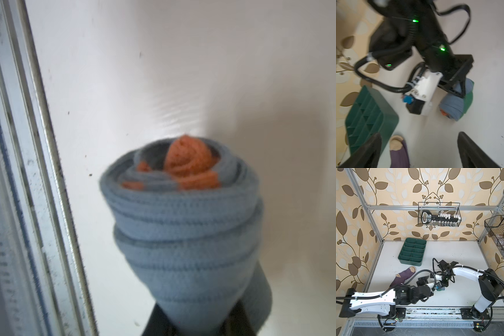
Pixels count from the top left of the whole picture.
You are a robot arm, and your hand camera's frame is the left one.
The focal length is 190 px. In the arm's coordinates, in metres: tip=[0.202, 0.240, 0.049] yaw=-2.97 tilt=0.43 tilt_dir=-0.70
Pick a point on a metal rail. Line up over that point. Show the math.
Metal rail: pixel (11, 150)
Going straight down, the gripper lands at: (211, 237)
Error right in the image ≈ -0.199 m
Error up in the image ≈ 0.052 m
Image right, in the arm's axes = (cos(yaw), sin(yaw)) = (cos(-2.97), sin(-2.97)) = (-0.985, -0.171)
Image up, in the arm's axes = (-sin(yaw), cos(yaw)) = (0.171, -0.985)
Move = error right * image right + error up * image up = -0.199 * (-0.985, -0.171) + 0.052 * (0.171, -0.985) = (0.205, -0.017) m
New position = tip + move = (0.202, 0.240) + (0.205, -0.017) = (0.407, 0.223) m
Distance to move = sqrt(0.205^2 + (-0.017)^2) = 0.206 m
Already lined up (within 0.02 m)? 0.206 >= 0.02, so no
